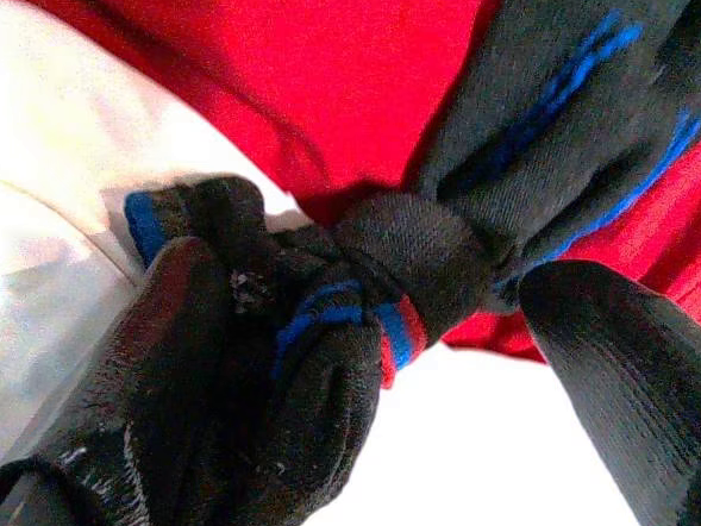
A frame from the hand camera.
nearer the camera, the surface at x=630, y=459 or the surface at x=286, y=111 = the surface at x=630, y=459
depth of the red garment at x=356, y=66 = 10.0 cm
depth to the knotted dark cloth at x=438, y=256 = 10.1 cm
